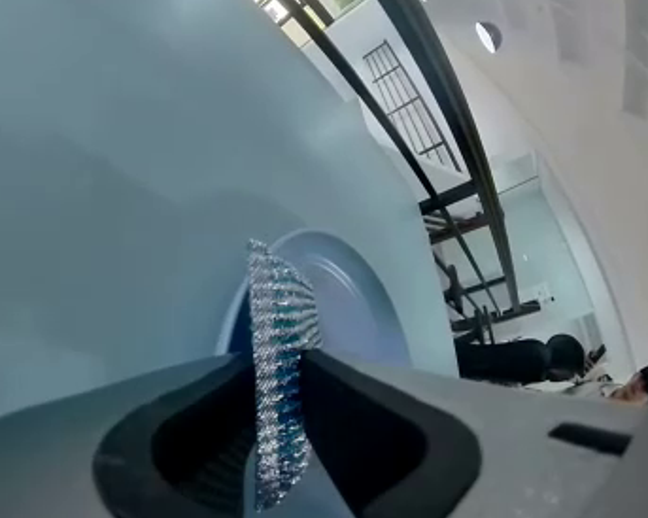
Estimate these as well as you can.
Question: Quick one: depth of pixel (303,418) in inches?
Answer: 4.0 in

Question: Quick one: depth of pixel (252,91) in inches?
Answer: 10.7 in

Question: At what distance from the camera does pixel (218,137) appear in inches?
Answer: 8.0 in

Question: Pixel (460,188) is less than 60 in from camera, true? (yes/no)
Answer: yes

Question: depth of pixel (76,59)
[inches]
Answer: 4.2 in

